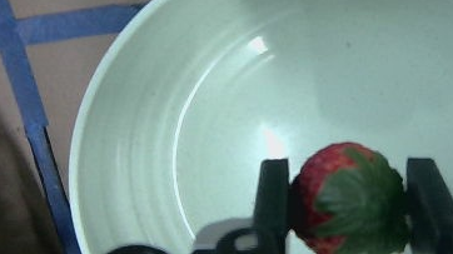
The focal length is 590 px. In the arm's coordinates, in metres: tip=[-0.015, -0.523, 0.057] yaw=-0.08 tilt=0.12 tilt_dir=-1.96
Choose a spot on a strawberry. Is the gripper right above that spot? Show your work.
Strawberry: pixel (349, 217)
Going straight down, the gripper lands at: (349, 195)
Error right in the picture ≈ 0.000 m
Error up in the picture ≈ 0.002 m
Picture right, in the arm's axes = (cos(yaw), sin(yaw)) = (cos(-0.08), sin(-0.08)) = (0.997, -0.080)
Picture up, in the arm's axes = (-sin(yaw), cos(yaw)) = (0.080, 0.997)
Move = error right * picture right + error up * picture up = 0.000 * (0.997, -0.080) + 0.002 * (0.080, 0.997) = (0.000, 0.002) m
Target = tip + move = (-0.015, -0.523) + (0.000, 0.002) = (-0.015, -0.521) m
Length of the move = sqrt(0.000^2 + 0.002^2) = 0.002 m
Lined up (within 0.02 m)? 0.002 < 0.02, so yes
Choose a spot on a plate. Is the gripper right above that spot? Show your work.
Plate: pixel (402, 41)
Going straight down, the gripper lands at: (349, 195)
Error right in the picture ≈ 0.019 m
Error up in the picture ≈ 0.027 m
Picture right, in the arm's axes = (cos(yaw), sin(yaw)) = (cos(-0.08), sin(-0.08)) = (0.997, -0.080)
Picture up, in the arm's axes = (-sin(yaw), cos(yaw)) = (0.080, 0.997)
Move = error right * picture right + error up * picture up = 0.019 * (0.997, -0.080) + 0.027 * (0.080, 0.997) = (0.021, 0.025) m
Target = tip + move = (-0.015, -0.523) + (0.021, 0.025) = (0.006, -0.498) m
Length of the move = sqrt(0.021^2 + 0.025^2) = 0.033 m
Lined up (within 0.02 m)? 0.033 >= 0.02, so no
